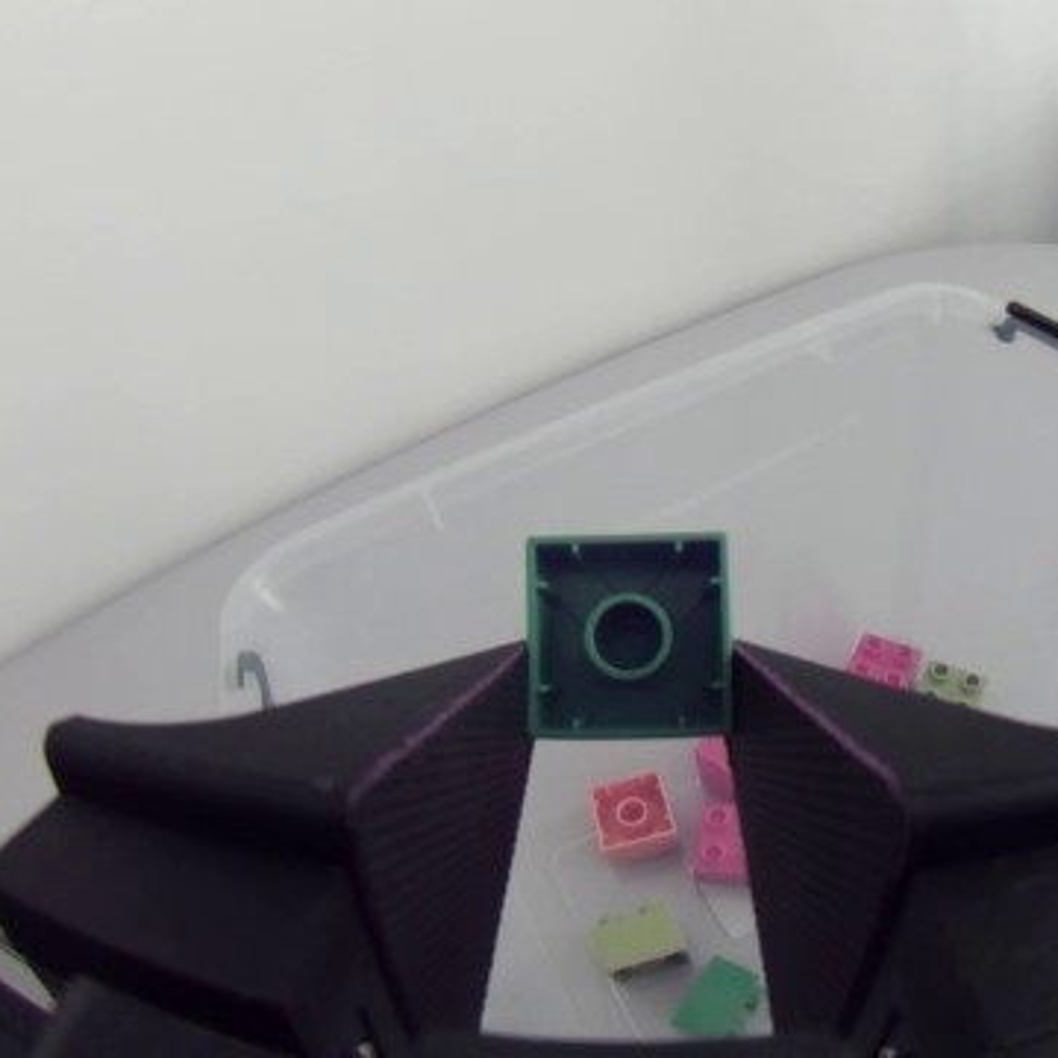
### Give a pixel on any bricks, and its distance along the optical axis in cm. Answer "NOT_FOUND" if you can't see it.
<636, 815>, 25.3 centimeters

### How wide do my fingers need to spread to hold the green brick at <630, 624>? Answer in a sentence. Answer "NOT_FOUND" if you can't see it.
For the green brick at <630, 624>, the width is 3.1 centimeters.

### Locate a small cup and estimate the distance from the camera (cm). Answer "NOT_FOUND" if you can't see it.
NOT_FOUND

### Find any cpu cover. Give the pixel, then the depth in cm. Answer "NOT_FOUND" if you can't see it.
NOT_FOUND

